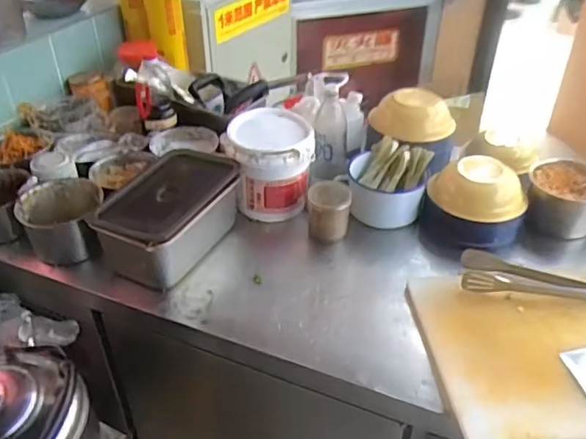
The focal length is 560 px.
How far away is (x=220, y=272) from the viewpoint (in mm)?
1030

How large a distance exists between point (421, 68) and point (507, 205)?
53.57 inches

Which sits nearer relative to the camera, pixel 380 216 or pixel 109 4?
pixel 380 216

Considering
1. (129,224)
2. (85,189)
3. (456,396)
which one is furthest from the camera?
(85,189)

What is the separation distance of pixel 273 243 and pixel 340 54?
1282 mm

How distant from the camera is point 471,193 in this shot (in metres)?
1.09

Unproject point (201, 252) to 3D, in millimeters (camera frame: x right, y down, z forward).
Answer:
(-167, 60, 1021)

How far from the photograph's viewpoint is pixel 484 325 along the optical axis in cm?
91.3

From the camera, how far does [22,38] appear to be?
4.010ft

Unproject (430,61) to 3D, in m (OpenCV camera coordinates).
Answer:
(0.567, -0.653, 2.298)

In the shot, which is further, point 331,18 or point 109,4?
point 331,18

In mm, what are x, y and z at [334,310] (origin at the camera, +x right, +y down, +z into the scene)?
(72, 157, 956)

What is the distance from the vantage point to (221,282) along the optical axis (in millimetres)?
1009

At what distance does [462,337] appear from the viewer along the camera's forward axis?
0.89 m

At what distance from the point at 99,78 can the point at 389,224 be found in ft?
2.58

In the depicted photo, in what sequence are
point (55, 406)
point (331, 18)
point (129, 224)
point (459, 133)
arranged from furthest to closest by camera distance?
point (459, 133) → point (331, 18) → point (129, 224) → point (55, 406)

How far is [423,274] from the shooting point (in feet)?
3.31

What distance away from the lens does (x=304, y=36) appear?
2.22 m

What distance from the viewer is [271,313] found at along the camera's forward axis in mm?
948

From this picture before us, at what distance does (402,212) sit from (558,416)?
46.2 centimetres

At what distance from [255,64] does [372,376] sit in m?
1.19

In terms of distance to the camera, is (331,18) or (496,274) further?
(331,18)

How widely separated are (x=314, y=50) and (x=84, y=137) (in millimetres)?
1274
